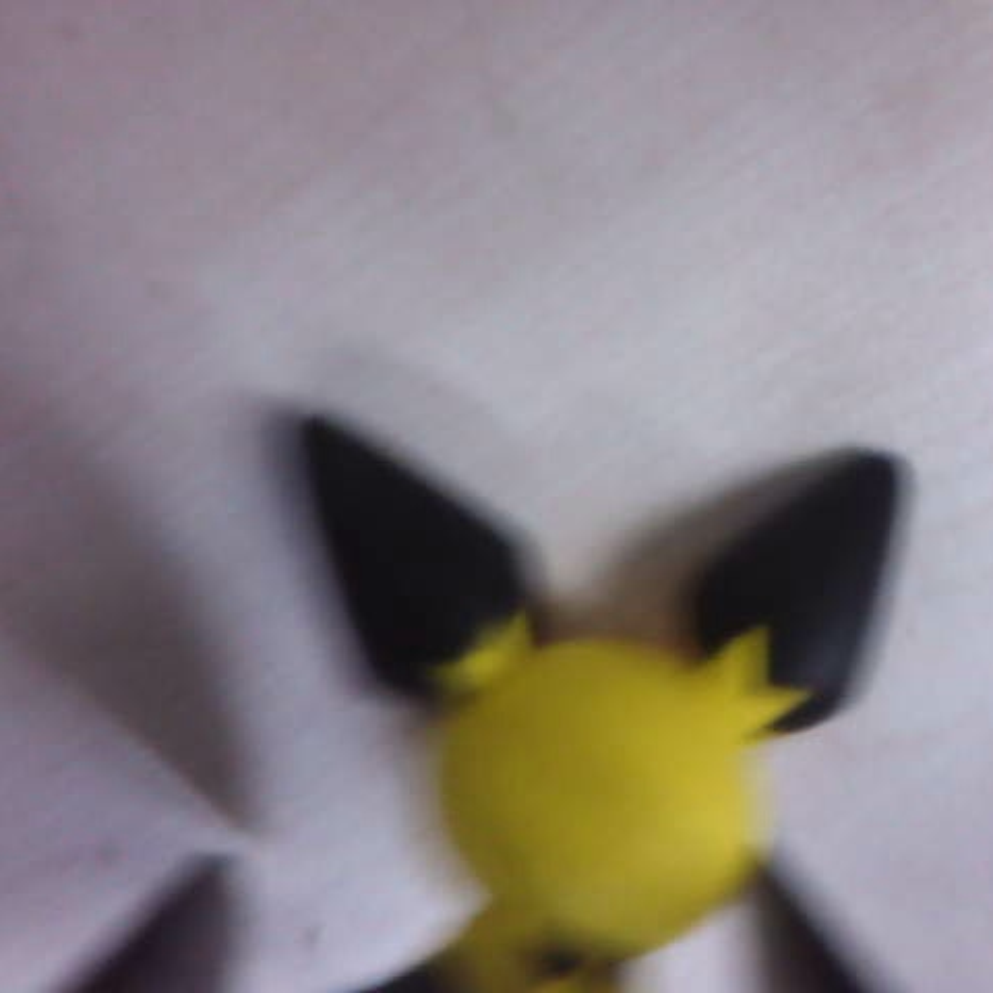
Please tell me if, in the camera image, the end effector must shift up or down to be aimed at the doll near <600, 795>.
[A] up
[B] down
A
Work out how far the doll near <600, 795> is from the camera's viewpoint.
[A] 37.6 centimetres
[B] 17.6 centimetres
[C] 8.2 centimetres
C
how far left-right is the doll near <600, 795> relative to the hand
1.1 centimetres to the right
